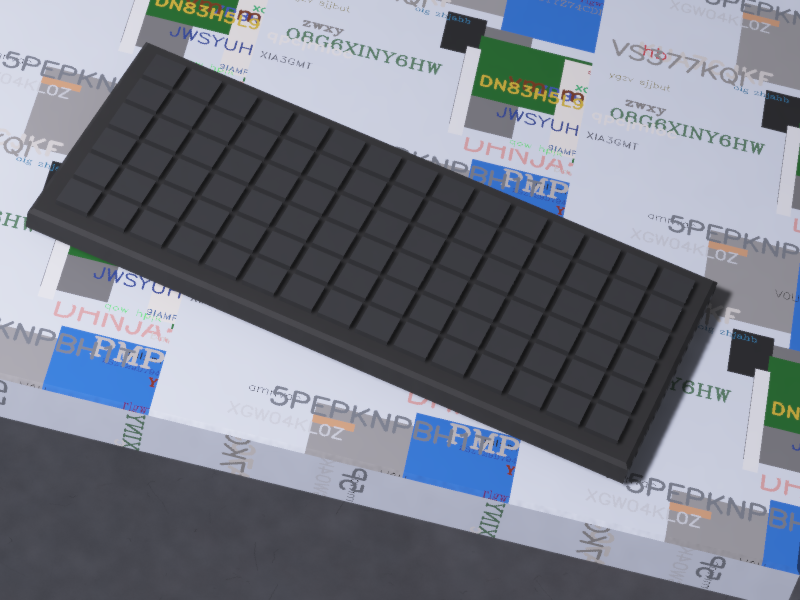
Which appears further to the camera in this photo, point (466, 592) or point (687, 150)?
point (466, 592)

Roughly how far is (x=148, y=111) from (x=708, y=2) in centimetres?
31.9

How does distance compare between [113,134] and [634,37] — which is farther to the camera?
[634,37]

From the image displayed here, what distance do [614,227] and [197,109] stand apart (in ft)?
0.686

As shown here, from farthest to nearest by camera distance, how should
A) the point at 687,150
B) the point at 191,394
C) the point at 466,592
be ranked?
the point at 466,592, the point at 687,150, the point at 191,394

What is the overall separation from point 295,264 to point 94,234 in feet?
0.307

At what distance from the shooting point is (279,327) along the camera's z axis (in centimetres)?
157.5

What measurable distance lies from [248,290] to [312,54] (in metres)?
0.175

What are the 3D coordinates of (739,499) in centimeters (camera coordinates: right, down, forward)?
(15.4, 9.1, 156.6)

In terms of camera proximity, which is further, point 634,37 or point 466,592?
point 466,592

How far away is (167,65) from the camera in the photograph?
165.9cm

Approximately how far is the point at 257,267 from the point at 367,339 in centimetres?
6.2

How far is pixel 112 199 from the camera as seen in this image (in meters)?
1.596

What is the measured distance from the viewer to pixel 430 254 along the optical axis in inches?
63.31

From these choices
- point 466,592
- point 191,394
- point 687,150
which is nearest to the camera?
point 191,394

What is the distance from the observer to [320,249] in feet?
5.253

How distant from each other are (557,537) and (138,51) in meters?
0.331

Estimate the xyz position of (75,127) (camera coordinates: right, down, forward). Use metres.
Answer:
(-0.155, -0.082, 1.645)

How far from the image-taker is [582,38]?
174.6 centimetres

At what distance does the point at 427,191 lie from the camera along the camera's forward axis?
5.362ft

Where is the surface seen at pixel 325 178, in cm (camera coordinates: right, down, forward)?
(-3.5, -5.7, 162.8)

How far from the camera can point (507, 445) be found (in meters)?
1.563

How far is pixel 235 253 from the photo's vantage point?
1587 millimetres
